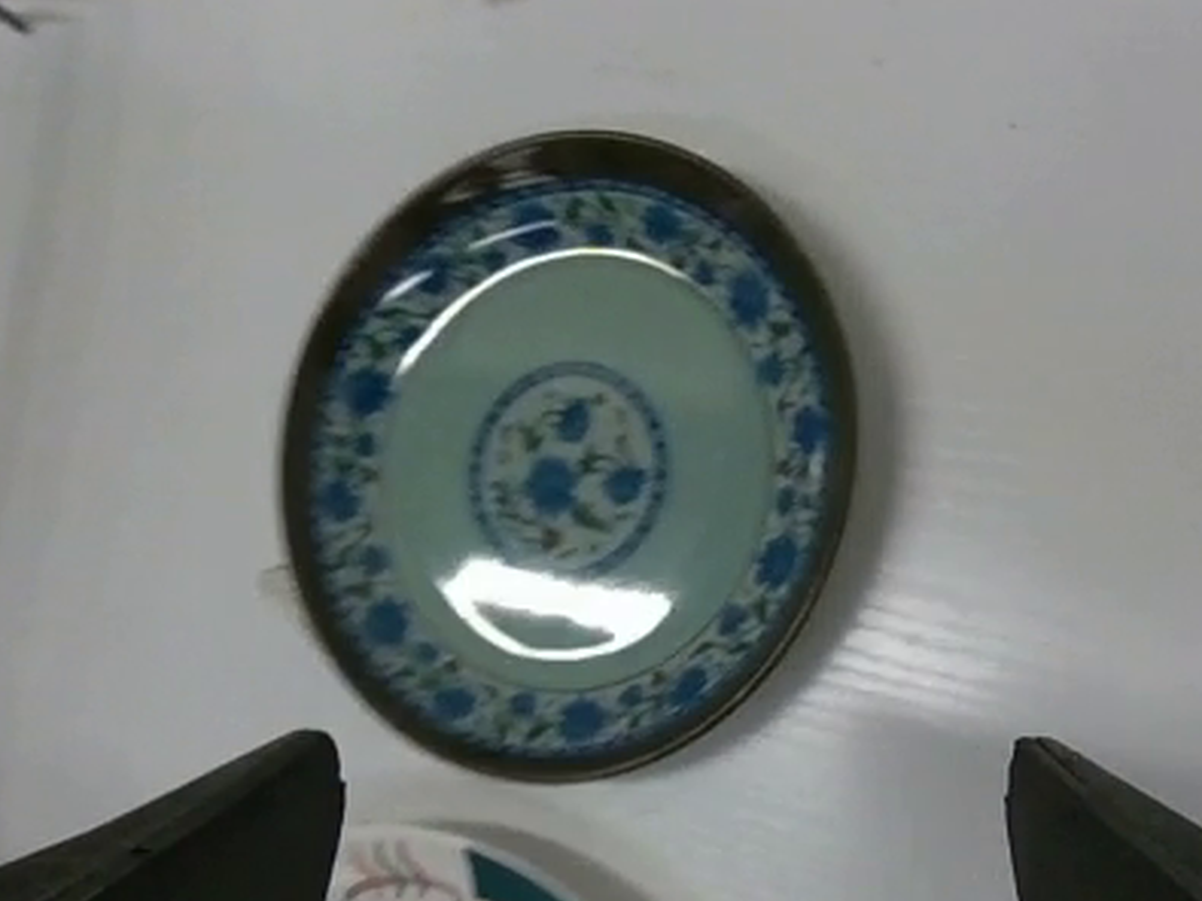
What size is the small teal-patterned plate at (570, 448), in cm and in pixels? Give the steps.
Real span: about 15.0 cm
Edge pixels: (569, 135), (569, 777)
Span in the image = 777 - 135 = 642 px
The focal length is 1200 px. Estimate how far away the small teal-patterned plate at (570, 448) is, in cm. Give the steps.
Depth = focal length * real span / span in the image = 1200 * 15.0 / 642 = 28.0 cm
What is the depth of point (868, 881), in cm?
26.0
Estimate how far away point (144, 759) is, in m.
0.339
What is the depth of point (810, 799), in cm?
26.6
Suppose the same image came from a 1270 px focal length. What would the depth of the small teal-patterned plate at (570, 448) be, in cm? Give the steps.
Depth = focal length * real span / span in the image = 1270 * 15.0 / 642 = 29.7 cm
